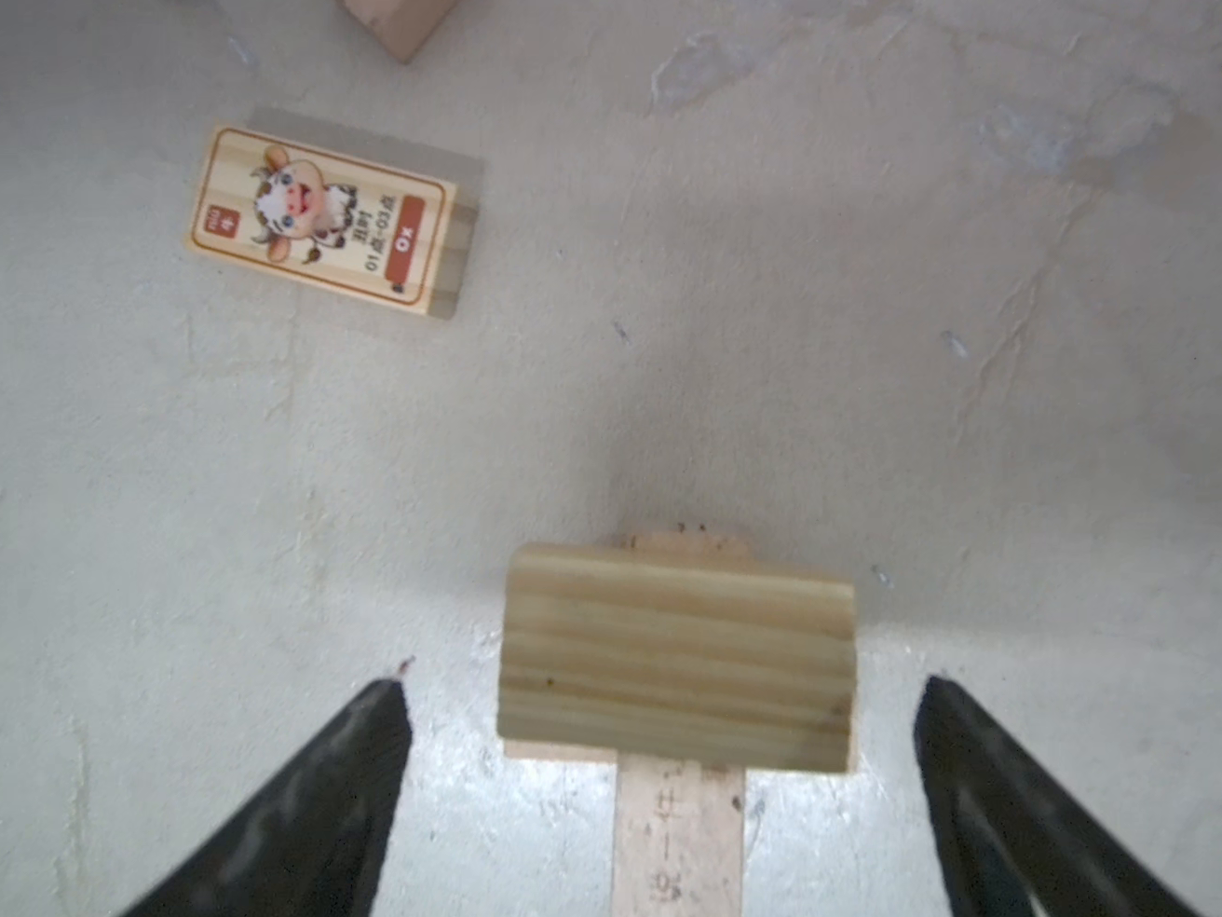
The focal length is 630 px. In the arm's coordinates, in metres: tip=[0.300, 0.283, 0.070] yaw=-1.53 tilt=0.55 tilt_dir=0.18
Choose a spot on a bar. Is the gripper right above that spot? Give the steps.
Bar: pixel (676, 843)
Where the gripper would land: (663, 691)
Offset right in the picture ≈ 0.001 m
Offset up in the picture ≈ -0.032 m
Picture right, in the arm's axes = (cos(yaw), sin(yaw)) = (cos(-1.53), sin(-1.53)) = (0.041, -0.999)
Picture up, in the arm's axes = (-sin(yaw), cos(yaw)) = (0.999, 0.041)
Move = offset right × picture right + offset up × picture up = 0.001 × (0.041, -0.999) + (-0.032) × (0.999, 0.041) = (-0.032, -0.002) m
Target = tip + move = (0.300, 0.283) + (-0.032, -0.002) = (0.268, 0.281) m
Length of the move = √((-0.032)² + (-0.002)²) = 0.032 m
Lined up (within 0.02 m)? 0.032 ≥ 0.02, so no
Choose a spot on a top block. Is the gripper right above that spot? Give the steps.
Top block: pixel (674, 654)
Where the gripper would land: (663, 691)
Offset right in the picture ≈ 0.001 m
Offset up in the picture ≈ 0.006 m
Picture right, in the arm's axes = (cos(yaw), sin(yaw)) = (cos(-1.53), sin(-1.53)) = (0.041, -0.999)
Picture up, in the arm's axes = (-sin(yaw), cos(yaw)) = (0.999, 0.041)
Move = offset right × picture right + offset up × picture up = 0.001 × (0.041, -0.999) + 0.006 × (0.999, 0.041) = (0.006, -0.001) m
Target = tip + move = (0.300, 0.283) + (0.006, -0.001) = (0.306, 0.282) m
Length of the move = √(0.006² + (-0.001)²) = 0.006 m
Lined up (within 0.02 m)? 0.006 < 0.02, so yes
